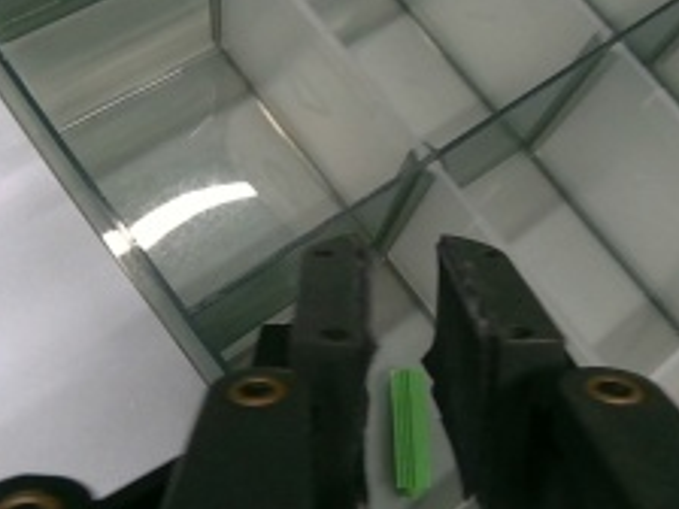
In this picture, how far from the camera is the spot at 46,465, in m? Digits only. 0.125
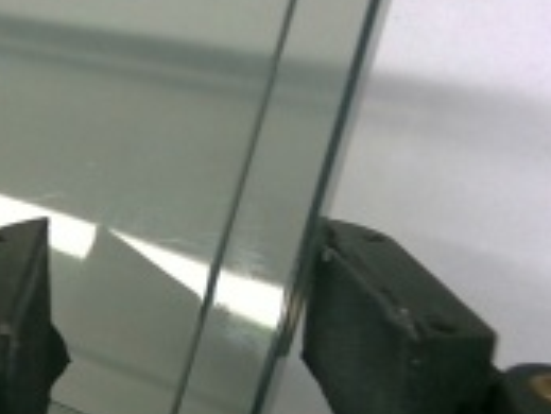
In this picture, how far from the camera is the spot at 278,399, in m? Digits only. 0.131
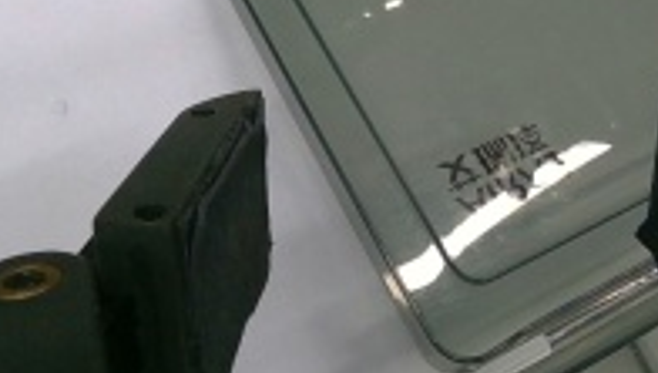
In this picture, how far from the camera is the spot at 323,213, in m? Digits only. 0.163
